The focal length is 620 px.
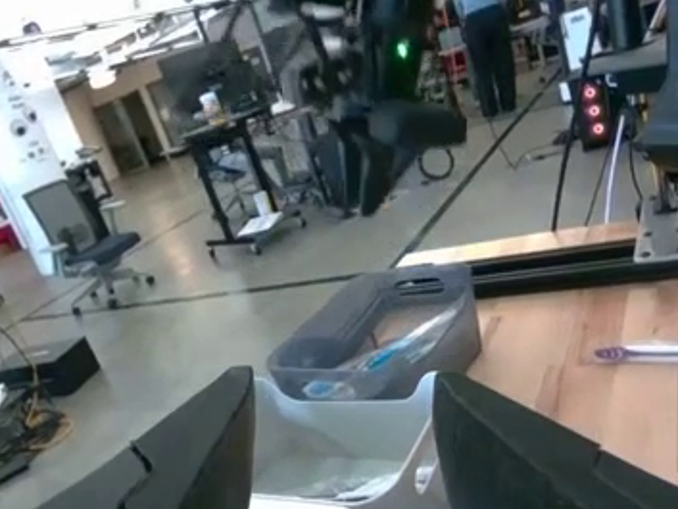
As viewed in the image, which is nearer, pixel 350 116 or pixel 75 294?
pixel 350 116

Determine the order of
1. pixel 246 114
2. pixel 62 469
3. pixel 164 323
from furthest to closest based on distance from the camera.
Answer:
1. pixel 246 114
2. pixel 164 323
3. pixel 62 469

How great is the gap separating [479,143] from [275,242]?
1833 mm

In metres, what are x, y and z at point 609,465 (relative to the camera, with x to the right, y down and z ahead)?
(0.031, 0.024, 0.072)

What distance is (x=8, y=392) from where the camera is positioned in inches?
119.61

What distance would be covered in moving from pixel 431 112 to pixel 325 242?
3748mm

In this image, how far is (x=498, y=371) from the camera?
575mm

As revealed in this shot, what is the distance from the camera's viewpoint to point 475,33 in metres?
4.762

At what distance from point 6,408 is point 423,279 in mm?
2965

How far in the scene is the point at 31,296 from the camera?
15.833ft

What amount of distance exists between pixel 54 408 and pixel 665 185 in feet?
10.291

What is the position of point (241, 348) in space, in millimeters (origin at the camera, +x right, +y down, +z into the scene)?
(-490, 467, 3033)

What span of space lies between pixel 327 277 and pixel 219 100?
1.562m

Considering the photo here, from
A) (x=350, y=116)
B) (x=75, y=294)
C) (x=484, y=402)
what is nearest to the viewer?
(x=484, y=402)

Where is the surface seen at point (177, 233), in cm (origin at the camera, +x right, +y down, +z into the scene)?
(-140.9, -18.0, 532.0)

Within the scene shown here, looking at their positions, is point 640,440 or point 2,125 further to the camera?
point 2,125

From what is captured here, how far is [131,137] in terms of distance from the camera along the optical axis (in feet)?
18.513

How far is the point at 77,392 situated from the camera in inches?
125.34

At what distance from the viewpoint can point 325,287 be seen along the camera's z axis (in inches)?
135.00

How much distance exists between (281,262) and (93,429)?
1.727 meters

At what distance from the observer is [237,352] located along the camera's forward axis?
3001mm

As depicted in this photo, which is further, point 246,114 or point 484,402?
point 246,114

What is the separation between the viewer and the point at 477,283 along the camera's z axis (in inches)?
28.73
